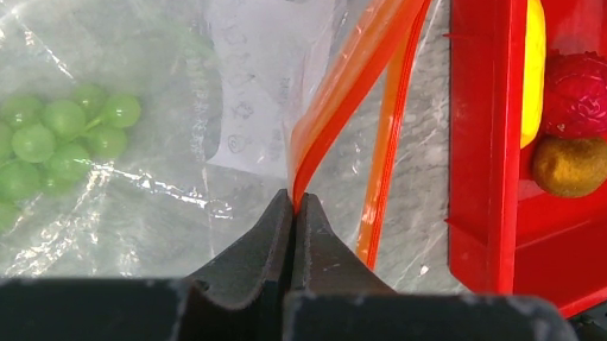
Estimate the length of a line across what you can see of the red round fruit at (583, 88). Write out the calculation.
Physical span ≈ 6.2 cm
Opposite edges: (583, 54), (583, 137)
Span in the image = 137 − 54 = 83 px
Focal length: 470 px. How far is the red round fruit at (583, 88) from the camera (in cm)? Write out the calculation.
Distance from the camera = focal length × physical span ÷ span in the image = 470 × 6.2 ÷ 83 = 35.1 cm
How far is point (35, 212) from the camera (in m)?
0.258
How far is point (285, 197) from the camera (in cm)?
13.5
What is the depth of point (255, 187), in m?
0.309
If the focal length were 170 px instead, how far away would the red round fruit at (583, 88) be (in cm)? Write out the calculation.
Distance from the camera = focal length × physical span ÷ span in the image = 170 × 6.2 ÷ 83 = 12.7 cm
